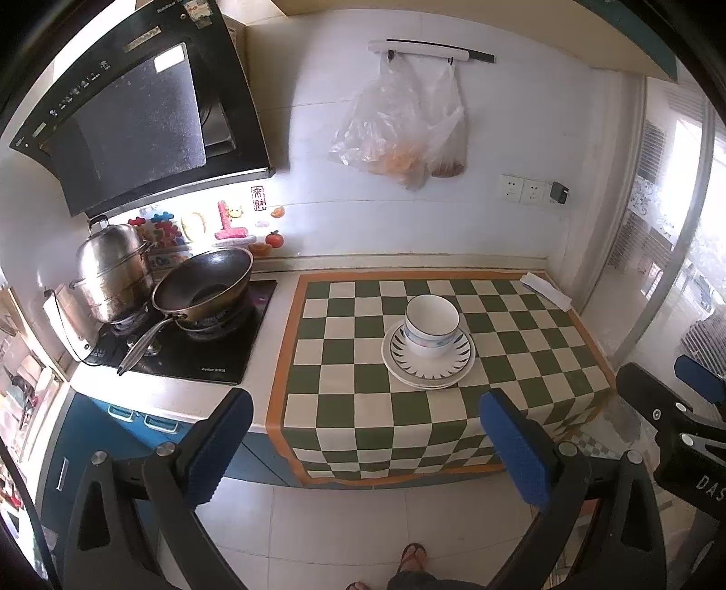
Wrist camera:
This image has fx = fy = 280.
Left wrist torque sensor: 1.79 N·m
Query: How far away from the viewer does pixel [523, 254] sit? Report lengths in mm. Write numbers in words.
Result: Eight hundred seventy-three millimetres
Query: Guess how far the wall at [521, 135] is from the lens. Report lengths in mm. Write numbers in words.
Result: Six hundred ten millimetres
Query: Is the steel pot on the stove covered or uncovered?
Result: Covered with a lid
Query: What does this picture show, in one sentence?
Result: A robot's two dark arms reach toward a kitchen counter with a stack of bowls and plates on a green-and-white checkered cloth, beside a stove holding a frying pan and a steel pot.
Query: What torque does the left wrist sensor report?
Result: 1.79 N·m
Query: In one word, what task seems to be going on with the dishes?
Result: Stacking
Query: Seen from the camera, which is farther off, pixel [404, 250] or pixel [166, 413]?
Result: Pixel [404, 250]
